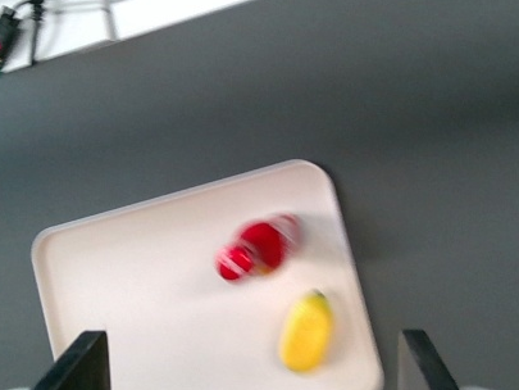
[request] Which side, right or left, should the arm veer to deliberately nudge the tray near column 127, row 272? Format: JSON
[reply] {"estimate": "left"}
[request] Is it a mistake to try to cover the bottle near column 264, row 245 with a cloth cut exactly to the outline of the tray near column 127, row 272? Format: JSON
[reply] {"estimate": "no"}
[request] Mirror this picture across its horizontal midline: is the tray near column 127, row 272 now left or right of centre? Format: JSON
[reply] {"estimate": "left"}
